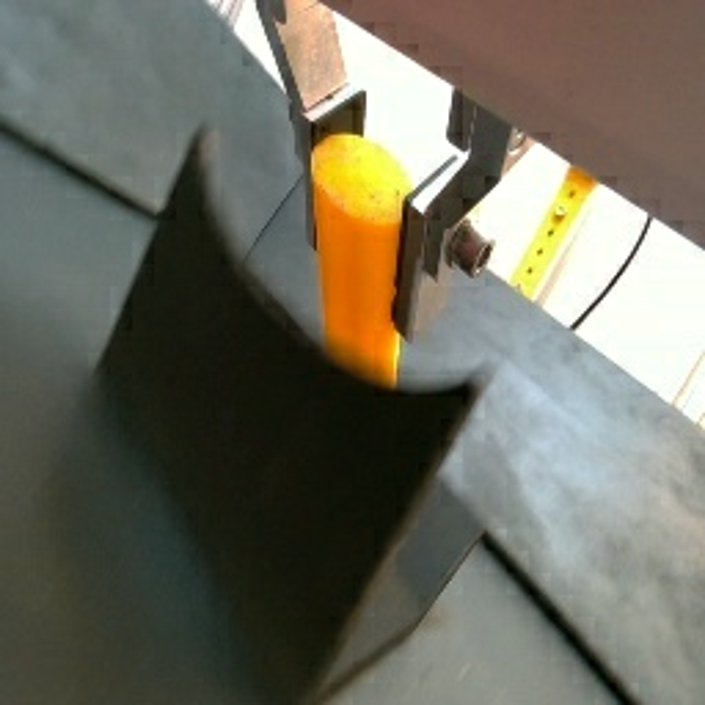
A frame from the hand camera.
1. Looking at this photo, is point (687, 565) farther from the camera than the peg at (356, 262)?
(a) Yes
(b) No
(a) Yes
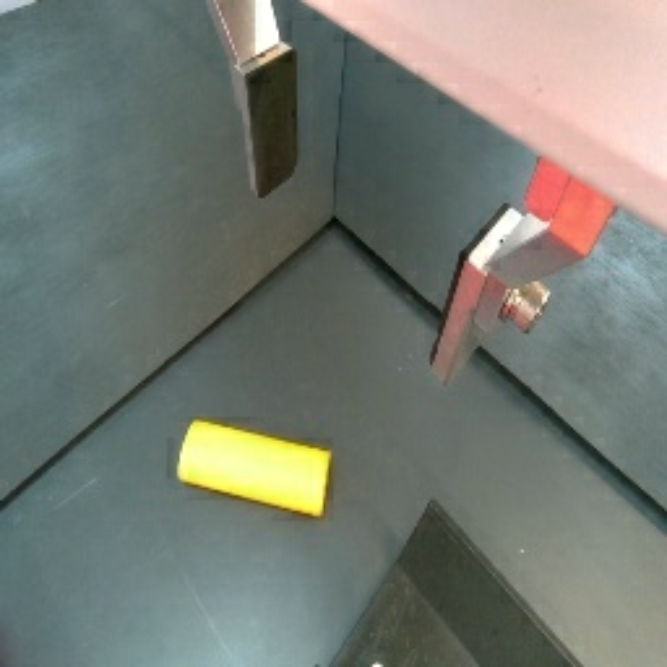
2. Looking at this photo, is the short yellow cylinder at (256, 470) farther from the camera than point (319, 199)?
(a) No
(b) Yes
(a) No
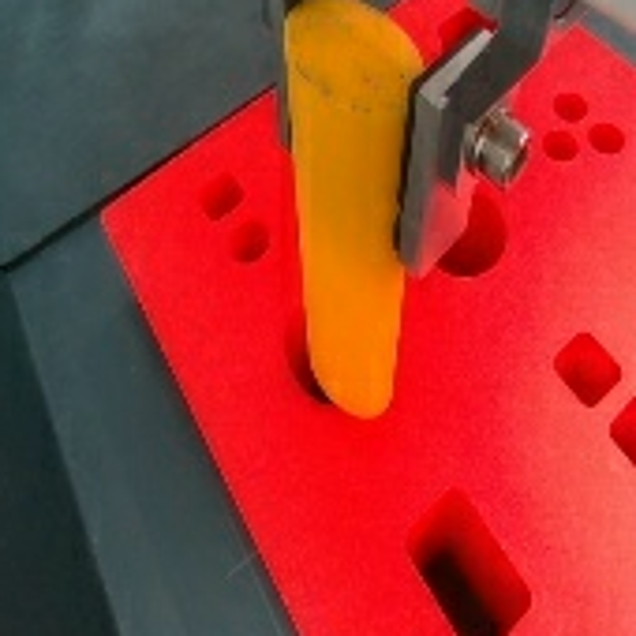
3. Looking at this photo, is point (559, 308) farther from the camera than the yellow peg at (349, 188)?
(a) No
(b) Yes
(b) Yes
